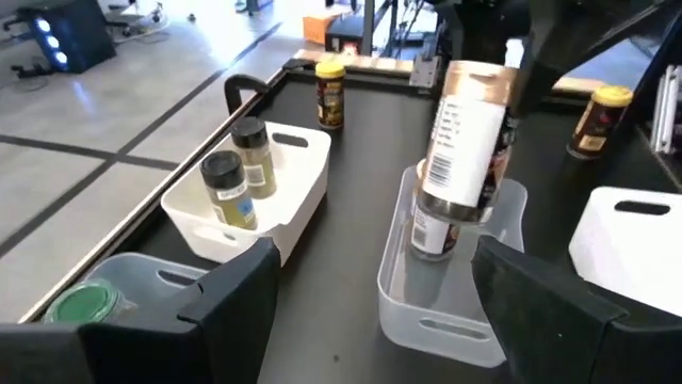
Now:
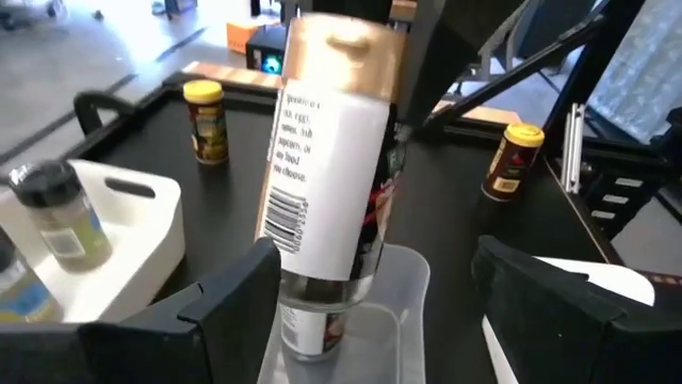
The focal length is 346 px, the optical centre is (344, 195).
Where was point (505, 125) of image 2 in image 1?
[591, 92]
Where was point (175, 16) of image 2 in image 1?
[255, 12]
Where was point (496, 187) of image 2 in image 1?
[582, 145]
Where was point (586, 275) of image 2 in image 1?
[667, 207]
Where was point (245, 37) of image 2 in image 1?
[323, 27]
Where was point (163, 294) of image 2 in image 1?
[316, 215]
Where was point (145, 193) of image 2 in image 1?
[300, 144]
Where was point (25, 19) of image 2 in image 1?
[137, 26]
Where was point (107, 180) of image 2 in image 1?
[273, 135]
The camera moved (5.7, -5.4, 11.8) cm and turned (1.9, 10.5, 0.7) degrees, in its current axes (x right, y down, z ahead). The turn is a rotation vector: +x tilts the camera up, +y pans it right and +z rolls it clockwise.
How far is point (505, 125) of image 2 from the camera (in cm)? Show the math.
Same point in image 1: (591, 92)
Lens distortion: small
With the camera's turn undone = (591, 92) rotated by (-1.9, -10.5, -0.7) degrees = (503, 112)
Disparity in y = 112 − 125 = -13 px
Pixels from centre = 112 − 195 = -83 px
Depth = (focal length × move down − pixels from centre × move ahead) / disparity = (346 × (-5.4) − (-83) × 11.8) / (-13) = (-1868.4 − (-979.4)) / (-13) = -889 / (-13) = 68.4 cm
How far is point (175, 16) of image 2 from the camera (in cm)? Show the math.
Same point in image 1: (255, 12)
Lens distortion: small
With the camera's turn undone = (255, 12) rotated by (-1.9, -10.5, -0.7) degrees = (183, 16)
Disparity in x = 183 − 175 = 8 px, too small to triangulate
Depth by eye ≈ 405.3 cm
